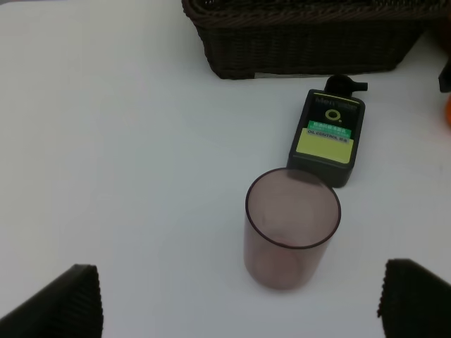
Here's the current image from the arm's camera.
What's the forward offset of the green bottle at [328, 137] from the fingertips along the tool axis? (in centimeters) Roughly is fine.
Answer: It's 31 cm.
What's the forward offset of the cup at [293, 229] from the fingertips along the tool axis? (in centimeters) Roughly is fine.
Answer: It's 23 cm.
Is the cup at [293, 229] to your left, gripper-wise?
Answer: no
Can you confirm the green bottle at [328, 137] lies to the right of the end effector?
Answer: yes
